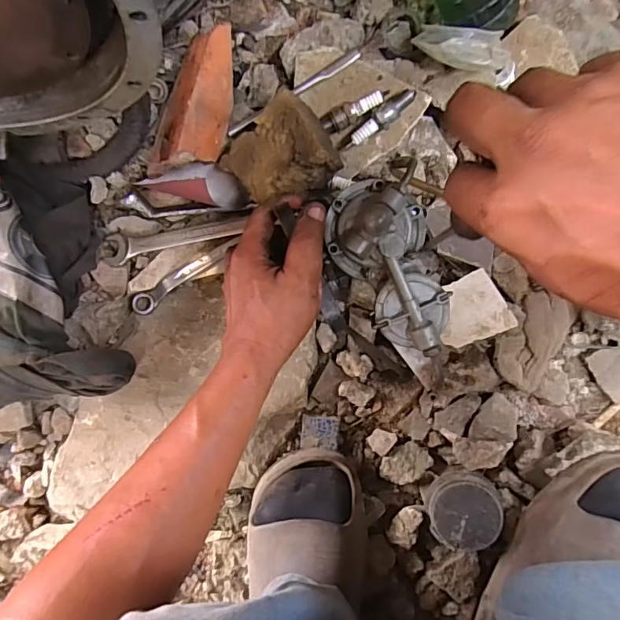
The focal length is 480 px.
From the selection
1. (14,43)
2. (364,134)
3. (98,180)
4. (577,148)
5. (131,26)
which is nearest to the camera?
(577,148)

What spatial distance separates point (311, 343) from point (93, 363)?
0.20m

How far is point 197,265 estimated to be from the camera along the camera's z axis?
0.48 meters

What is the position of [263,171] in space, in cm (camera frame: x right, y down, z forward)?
(-4.0, -12.1, 42.0)

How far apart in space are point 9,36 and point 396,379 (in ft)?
1.38

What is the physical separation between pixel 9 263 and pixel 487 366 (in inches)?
17.16

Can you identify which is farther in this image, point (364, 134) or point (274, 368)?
point (364, 134)

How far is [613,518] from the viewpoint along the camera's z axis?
0.43m

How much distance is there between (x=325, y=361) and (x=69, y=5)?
358mm

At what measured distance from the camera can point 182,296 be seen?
49.8cm

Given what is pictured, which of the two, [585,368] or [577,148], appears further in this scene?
[585,368]

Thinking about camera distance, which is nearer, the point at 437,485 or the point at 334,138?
the point at 334,138

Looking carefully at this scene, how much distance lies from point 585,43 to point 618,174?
38.5cm

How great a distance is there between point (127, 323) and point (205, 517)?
0.838ft

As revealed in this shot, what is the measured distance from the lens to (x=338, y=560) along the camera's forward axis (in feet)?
1.48

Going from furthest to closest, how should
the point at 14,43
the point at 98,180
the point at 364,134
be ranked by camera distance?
the point at 98,180 > the point at 364,134 > the point at 14,43

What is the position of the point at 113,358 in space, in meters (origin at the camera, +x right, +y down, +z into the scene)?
(-0.179, 0.044, 0.439)

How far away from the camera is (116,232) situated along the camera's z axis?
49.1 centimetres

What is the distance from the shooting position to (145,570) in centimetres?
26.5

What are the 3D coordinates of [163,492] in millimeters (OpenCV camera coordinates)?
(-87, 108, 285)

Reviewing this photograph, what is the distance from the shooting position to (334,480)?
469mm

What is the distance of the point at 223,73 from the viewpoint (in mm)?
430

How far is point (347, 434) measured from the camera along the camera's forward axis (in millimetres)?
516
